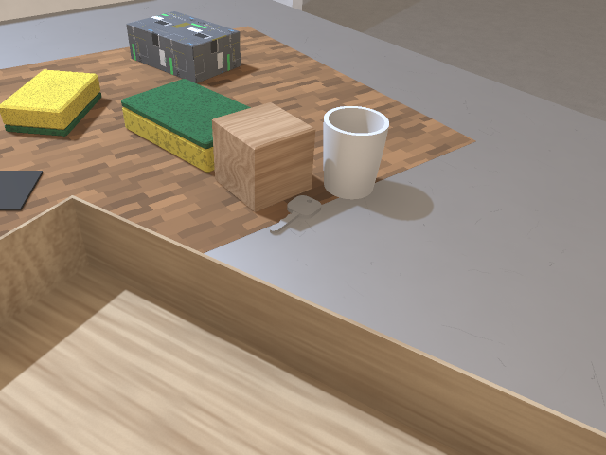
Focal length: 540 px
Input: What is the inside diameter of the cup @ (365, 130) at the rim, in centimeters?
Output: around 4.2cm
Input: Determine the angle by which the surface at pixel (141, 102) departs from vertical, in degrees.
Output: around 90°
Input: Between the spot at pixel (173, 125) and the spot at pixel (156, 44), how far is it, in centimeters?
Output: around 19.5cm
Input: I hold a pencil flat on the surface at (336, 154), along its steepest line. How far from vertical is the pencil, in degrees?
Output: around 4°
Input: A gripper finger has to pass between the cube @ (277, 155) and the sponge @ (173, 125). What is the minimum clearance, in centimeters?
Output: around 1.2cm
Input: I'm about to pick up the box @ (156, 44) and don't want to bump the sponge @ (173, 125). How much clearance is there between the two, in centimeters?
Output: around 5.4cm
